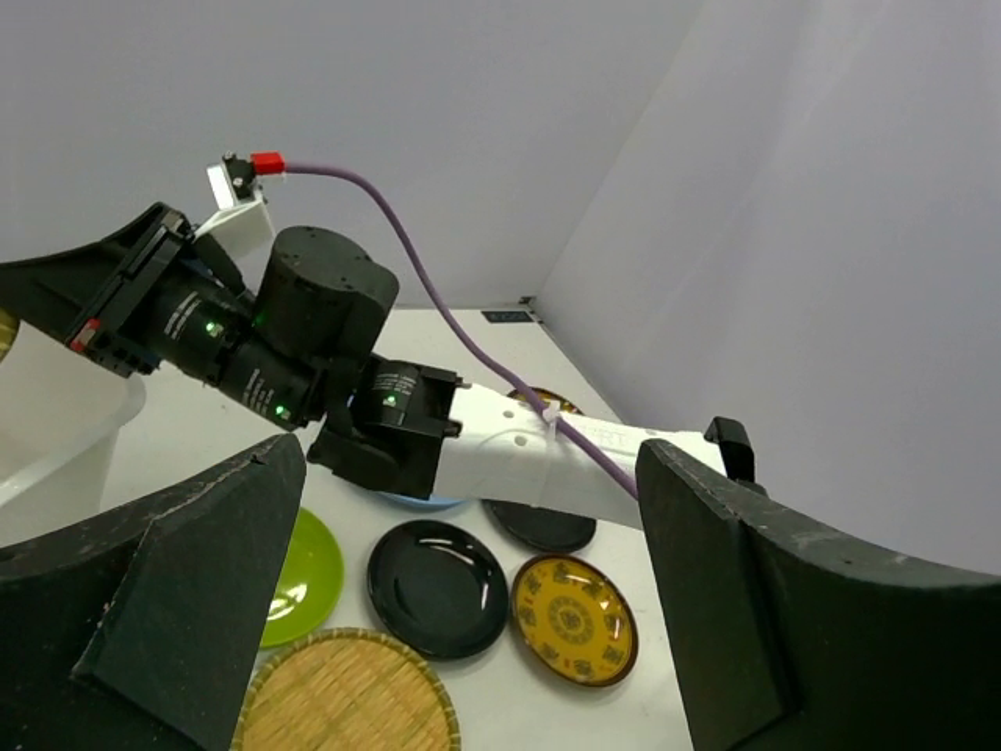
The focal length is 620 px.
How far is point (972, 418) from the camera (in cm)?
69.2
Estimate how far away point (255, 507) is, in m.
0.124
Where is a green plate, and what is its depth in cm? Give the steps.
Pixel: (310, 579)
Edges: (293, 640), (326, 528)
Span in pixels = sqrt((326 - 293)^2 + (640 - 528)^2) = 117 px
Actual span: about 11.1 cm
Distance = focal length * actual span / span in pixels = 620 * 11.1 / 117 = 58.8 cm
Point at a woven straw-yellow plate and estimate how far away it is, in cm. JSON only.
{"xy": [346, 689], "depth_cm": 50.2}
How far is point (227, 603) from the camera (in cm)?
11.1
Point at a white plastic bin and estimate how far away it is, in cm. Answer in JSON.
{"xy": [64, 407], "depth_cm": 47.0}
